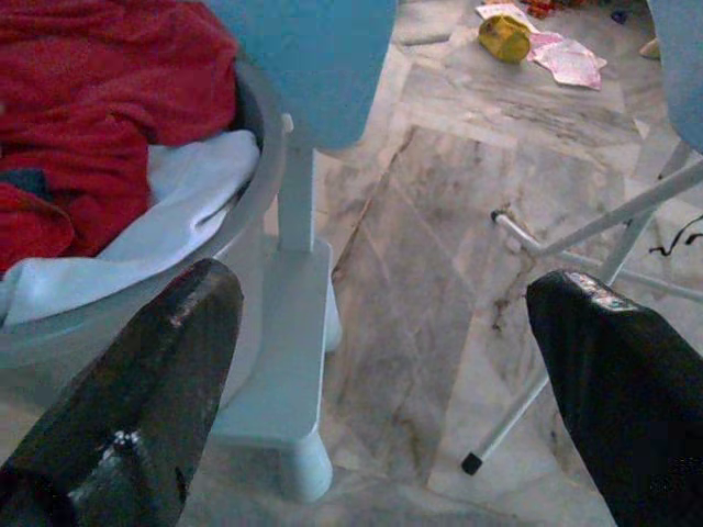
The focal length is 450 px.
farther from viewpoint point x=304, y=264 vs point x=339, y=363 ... Point x=339, y=363
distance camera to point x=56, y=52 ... 12.4 inches
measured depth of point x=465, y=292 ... 37.3 inches
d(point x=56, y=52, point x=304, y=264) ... 14.6 inches
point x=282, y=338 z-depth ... 21.4 inches
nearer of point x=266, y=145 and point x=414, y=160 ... Point x=266, y=145
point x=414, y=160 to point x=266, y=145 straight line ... 35.9 inches
